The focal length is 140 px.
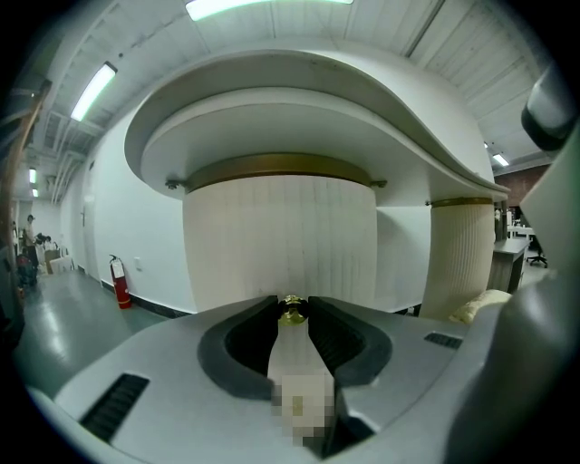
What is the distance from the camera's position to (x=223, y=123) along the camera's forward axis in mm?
79

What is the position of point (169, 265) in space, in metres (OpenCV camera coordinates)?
(-0.802, 0.226, 0.700)

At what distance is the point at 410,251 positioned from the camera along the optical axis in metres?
0.645

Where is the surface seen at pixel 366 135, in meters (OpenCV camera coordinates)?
(0.066, -0.085, 0.098)

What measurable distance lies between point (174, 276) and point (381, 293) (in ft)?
4.186

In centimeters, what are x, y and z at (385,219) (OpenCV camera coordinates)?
(49.8, -5.7, 64.4)

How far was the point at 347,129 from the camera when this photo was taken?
0.304 feet

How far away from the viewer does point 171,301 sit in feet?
2.349

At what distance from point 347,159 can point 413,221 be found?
815 millimetres

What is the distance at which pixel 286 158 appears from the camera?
0.396 ft

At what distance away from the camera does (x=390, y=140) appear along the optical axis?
10.1 centimetres

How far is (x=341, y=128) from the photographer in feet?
0.302

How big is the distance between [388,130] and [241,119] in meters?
0.141

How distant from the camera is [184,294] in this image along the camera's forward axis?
2.328 ft

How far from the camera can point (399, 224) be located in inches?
25.28
